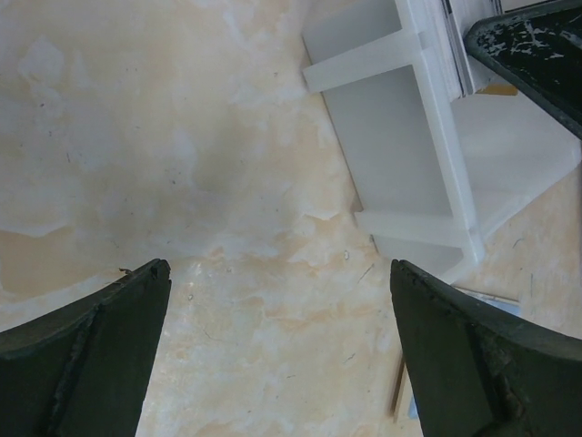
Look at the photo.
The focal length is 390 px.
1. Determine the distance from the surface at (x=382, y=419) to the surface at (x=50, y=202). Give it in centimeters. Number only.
25.5
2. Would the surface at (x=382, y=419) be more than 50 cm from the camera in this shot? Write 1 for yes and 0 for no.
0
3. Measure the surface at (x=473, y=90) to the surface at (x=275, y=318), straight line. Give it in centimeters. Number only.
15.2
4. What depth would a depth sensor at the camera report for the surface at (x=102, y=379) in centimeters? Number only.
9.3
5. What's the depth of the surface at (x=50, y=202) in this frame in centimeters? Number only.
15.6
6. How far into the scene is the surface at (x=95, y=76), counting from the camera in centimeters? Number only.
16.2
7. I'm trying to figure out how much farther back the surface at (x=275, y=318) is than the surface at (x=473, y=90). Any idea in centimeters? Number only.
4.5
